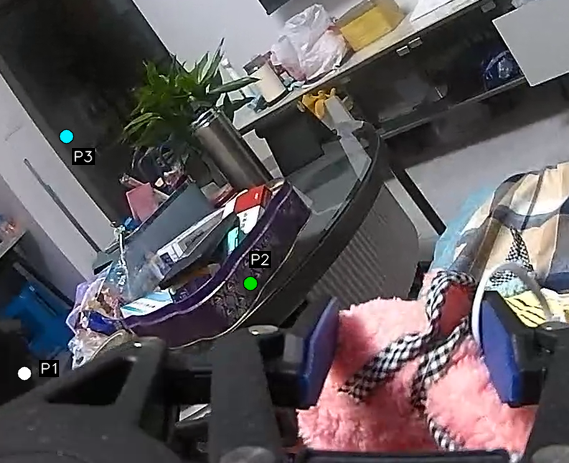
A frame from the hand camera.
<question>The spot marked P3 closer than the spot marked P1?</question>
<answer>No.</answer>
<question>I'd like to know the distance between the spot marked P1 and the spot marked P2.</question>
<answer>Roughly 1.3 feet.</answer>
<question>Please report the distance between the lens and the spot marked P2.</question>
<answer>Roughly 1.8 feet.</answer>
